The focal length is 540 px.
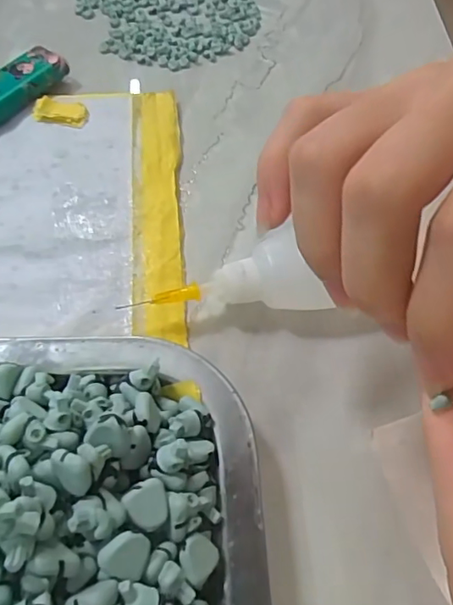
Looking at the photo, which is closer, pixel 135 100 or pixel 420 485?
pixel 420 485

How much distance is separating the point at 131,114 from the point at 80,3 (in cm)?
9.5

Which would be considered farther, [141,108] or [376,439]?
[141,108]

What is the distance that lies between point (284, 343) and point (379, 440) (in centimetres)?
4.8

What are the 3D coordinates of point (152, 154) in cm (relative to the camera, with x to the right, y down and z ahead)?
(-3.4, -6.7, 24.2)

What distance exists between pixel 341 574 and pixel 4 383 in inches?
4.74

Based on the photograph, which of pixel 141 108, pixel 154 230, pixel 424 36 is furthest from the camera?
pixel 424 36

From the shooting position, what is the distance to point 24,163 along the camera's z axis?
0.757ft

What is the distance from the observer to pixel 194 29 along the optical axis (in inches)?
11.30

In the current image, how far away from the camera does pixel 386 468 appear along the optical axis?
191 mm

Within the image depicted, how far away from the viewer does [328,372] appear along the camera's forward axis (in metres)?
0.204

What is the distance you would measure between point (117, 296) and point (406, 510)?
127mm

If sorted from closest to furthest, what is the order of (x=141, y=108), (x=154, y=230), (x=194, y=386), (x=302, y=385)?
(x=194, y=386), (x=302, y=385), (x=154, y=230), (x=141, y=108)

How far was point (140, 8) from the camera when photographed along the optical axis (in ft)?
0.965

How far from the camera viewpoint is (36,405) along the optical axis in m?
0.163

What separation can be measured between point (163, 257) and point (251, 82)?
117mm

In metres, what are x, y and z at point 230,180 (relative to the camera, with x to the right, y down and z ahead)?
(0.002, -0.055, 0.244)

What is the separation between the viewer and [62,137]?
24.2 centimetres

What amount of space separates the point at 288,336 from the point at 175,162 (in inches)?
3.78

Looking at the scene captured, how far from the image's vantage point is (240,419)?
17.4 cm

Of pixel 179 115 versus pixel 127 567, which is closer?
pixel 127 567

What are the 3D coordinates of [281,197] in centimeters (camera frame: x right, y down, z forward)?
(1.5, -2.9, 15.0)

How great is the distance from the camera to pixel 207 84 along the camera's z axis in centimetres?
27.1
